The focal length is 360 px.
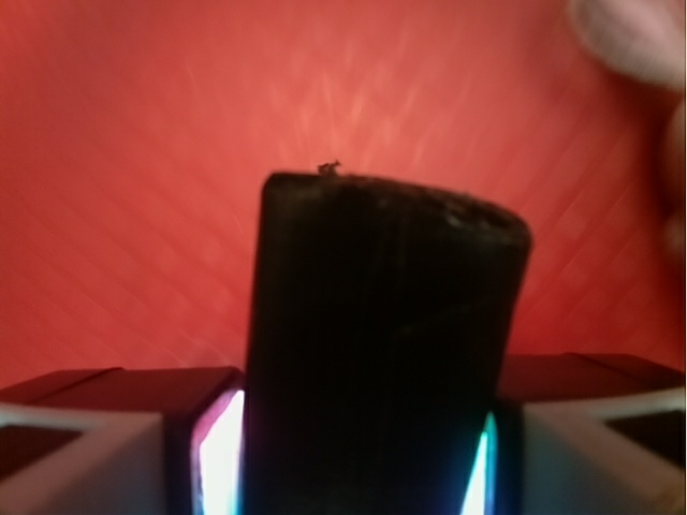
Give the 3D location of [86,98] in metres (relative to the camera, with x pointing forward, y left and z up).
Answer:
(0.083, 0.060, 0.041)

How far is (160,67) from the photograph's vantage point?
0.263 feet

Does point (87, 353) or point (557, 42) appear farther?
point (87, 353)

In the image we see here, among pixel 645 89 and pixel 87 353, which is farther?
pixel 87 353

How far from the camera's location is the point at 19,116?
0.085 m

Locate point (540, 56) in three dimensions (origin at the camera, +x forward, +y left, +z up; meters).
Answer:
(0.072, -0.047, 0.045)

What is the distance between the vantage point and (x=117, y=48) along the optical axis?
0.264 feet

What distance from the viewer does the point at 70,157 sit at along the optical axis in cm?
8.5

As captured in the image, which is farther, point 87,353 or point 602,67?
point 87,353

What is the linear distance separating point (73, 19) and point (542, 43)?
112 mm

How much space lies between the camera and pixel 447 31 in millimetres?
74

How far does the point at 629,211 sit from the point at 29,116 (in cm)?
15.0

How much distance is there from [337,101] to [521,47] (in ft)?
0.137

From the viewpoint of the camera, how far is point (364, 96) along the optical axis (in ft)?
0.253

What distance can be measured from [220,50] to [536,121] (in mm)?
72

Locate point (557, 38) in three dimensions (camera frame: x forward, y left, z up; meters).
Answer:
(0.071, -0.051, 0.049)

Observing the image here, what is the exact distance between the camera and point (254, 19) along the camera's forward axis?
0.077 meters

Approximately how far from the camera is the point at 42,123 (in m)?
0.085

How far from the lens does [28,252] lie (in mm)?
90

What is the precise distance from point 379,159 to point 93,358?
9.1cm
